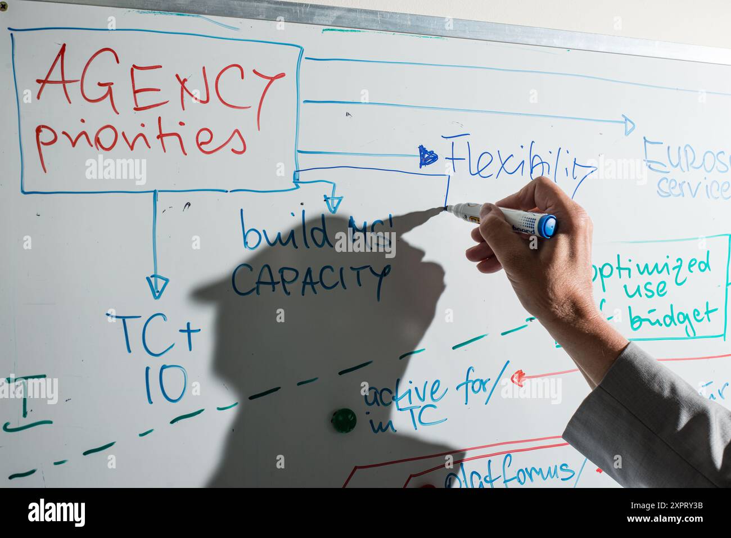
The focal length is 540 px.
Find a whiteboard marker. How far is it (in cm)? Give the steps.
Pixel: (513, 218)
Opposite edges: (446, 207), (555, 226)
Size in the image = √((555 − 446)² + (226 − 207)²) = 111 px
Physical size ≈ 12.5 cm
Distance from the camera = focal length × physical size / size in the image = 540 × 12.5 / 111 = 60.8 cm
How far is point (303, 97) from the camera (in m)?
0.669
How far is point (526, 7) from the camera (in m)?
0.751
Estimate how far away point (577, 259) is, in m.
0.607
